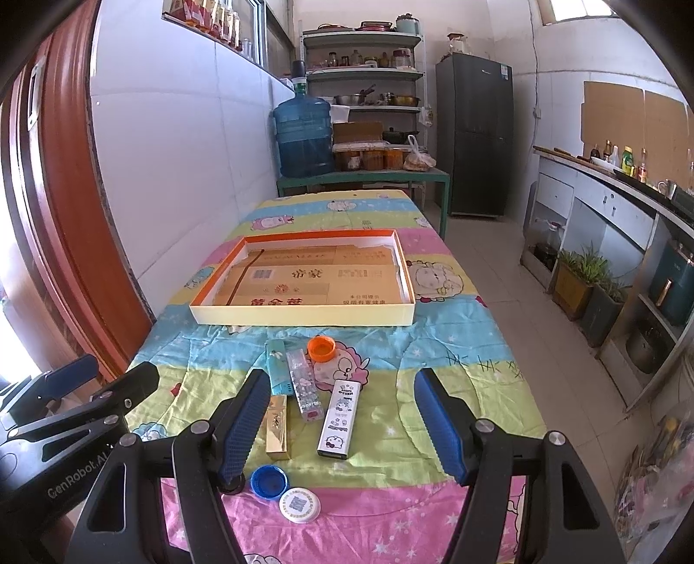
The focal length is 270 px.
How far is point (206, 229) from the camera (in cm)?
52.9
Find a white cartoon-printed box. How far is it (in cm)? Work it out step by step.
Position in the image: (339, 419)
Endpoints: (325, 415), (354, 421)
Apparent span = √((354 - 325)² + (421 - 415)²) = 30 px
Actual span ≈ 2.6 cm
Depth = focal length × actual span / apparent span = 270 × 2.6 / 30 = 23.4 cm
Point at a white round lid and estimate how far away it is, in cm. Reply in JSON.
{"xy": [300, 504], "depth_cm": 15.6}
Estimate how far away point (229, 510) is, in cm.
15.5
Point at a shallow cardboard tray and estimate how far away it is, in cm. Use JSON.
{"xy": [304, 314], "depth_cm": 32.0}
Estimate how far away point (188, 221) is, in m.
0.454
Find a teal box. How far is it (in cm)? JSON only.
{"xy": [276, 366], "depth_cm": 27.0}
